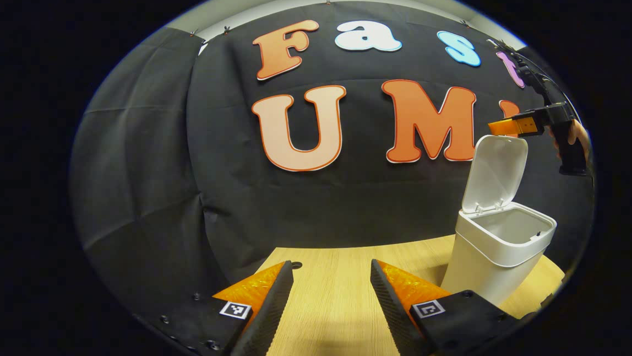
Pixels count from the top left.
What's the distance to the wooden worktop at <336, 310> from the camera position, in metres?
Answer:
Roughly 0.399 m.
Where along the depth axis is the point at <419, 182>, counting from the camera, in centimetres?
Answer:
I'd say 57.7 cm.
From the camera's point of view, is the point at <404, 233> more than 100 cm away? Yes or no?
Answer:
no
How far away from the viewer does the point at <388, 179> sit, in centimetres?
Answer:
59.5 cm, roughly.
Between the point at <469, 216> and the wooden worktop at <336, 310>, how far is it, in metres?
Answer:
That's roughly 0.495 m.
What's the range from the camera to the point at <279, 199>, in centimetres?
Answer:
The point at <279, 199> sits about 69.1 cm away.
